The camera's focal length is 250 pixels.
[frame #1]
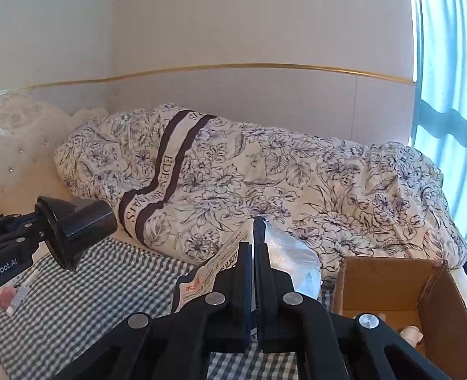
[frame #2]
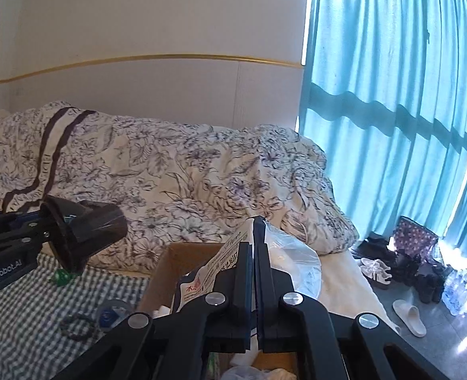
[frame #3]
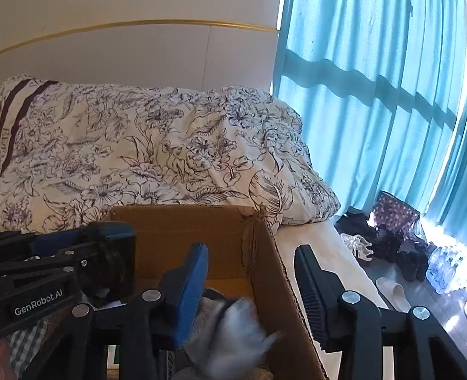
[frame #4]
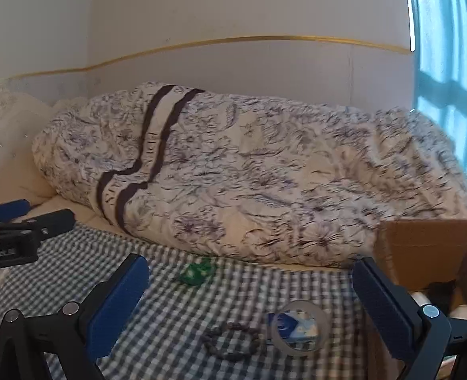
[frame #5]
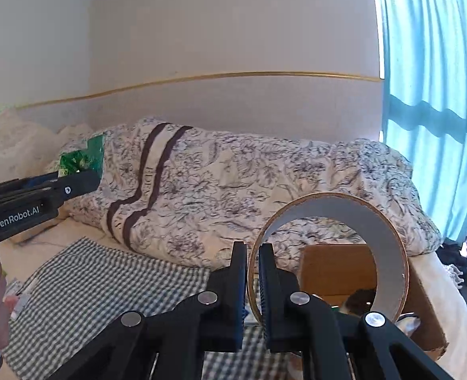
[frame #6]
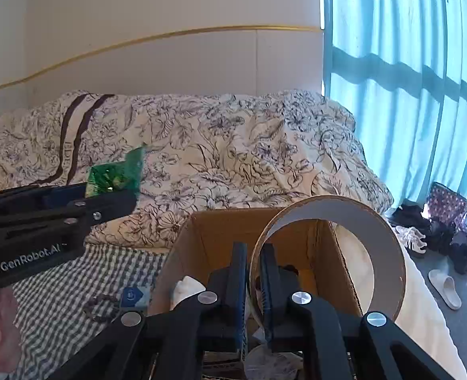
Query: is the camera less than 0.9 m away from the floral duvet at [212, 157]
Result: yes
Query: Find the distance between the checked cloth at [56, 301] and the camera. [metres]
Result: 0.398
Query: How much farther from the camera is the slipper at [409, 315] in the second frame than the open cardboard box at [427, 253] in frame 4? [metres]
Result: 0.686
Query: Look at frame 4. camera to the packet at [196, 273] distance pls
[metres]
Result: 0.428
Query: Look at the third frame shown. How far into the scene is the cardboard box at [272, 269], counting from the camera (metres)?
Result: 0.273
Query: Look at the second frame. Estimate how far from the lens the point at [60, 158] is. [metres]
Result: 0.759
